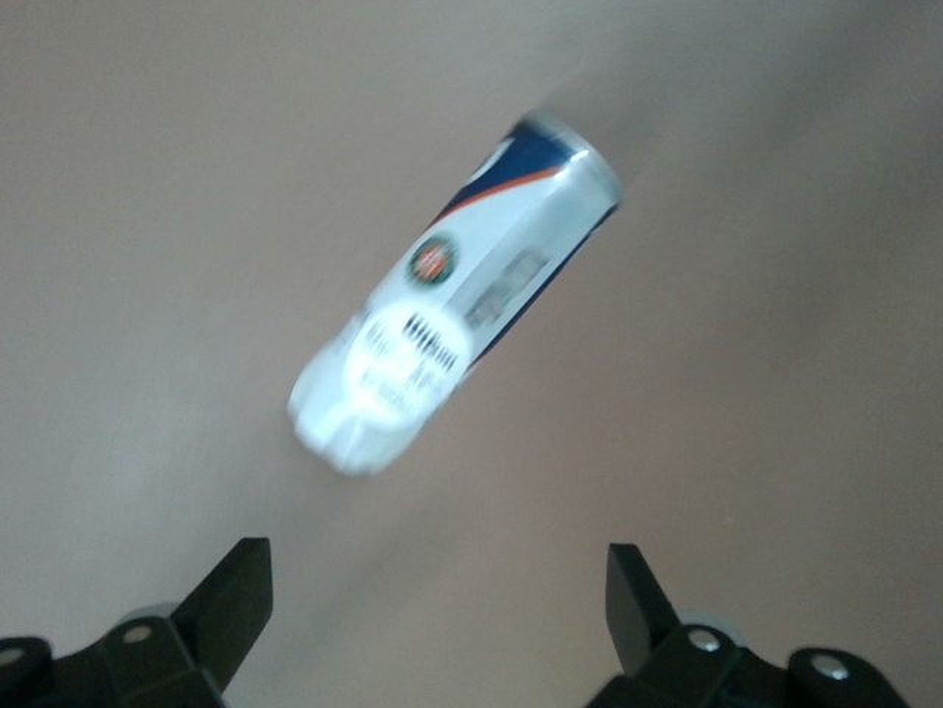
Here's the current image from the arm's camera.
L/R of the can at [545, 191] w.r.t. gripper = right
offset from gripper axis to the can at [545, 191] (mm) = right by 45; up by 136
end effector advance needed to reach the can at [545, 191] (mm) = 134
